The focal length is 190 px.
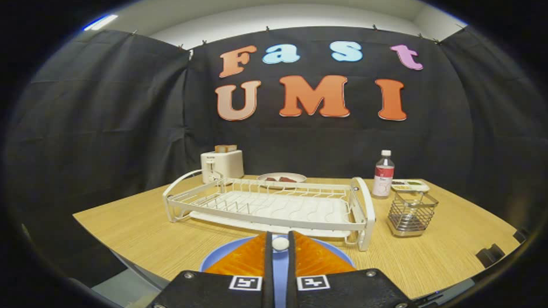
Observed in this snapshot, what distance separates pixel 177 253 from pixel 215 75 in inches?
41.94

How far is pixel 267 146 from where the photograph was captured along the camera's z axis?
37.40 inches

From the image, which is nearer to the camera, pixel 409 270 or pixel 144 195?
pixel 409 270

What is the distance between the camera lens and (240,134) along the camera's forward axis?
3.242 feet

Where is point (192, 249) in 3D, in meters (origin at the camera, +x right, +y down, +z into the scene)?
(-0.152, 0.200, 0.289)

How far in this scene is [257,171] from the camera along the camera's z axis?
38.26 inches

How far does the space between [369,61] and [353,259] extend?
38.29 inches

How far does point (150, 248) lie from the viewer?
26.4cm

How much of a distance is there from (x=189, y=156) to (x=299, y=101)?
2.376 feet

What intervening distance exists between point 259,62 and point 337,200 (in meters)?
0.880

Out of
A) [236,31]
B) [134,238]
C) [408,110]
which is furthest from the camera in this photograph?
[236,31]

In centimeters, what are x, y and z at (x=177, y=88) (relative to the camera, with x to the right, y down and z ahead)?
(-59.5, -48.1, 102.1)

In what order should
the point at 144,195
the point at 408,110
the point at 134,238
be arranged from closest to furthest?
the point at 134,238 → the point at 144,195 → the point at 408,110

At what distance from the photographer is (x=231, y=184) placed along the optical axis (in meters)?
0.730

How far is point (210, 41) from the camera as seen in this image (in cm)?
102.6

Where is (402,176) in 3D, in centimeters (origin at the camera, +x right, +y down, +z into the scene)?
(62.3, 11.1, 76.9)

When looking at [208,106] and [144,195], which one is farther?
[208,106]

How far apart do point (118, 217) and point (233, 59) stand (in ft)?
3.428

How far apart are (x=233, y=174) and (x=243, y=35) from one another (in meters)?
0.954

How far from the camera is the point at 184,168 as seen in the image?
3.481 feet

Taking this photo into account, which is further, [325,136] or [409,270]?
[325,136]

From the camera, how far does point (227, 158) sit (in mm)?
728

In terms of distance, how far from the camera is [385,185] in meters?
0.515
